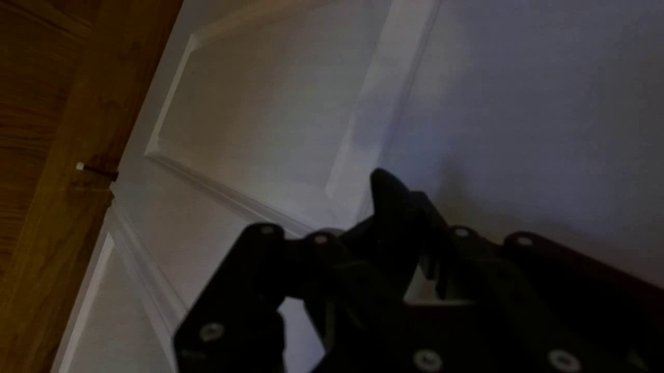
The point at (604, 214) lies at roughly 163 mm from the camera.
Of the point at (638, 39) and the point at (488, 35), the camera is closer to the point at (638, 39).
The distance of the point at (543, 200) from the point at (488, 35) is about 109 mm.
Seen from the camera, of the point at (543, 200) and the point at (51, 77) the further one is the point at (51, 77).
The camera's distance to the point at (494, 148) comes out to 209 mm.
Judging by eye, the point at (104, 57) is 845 mm from the camera.
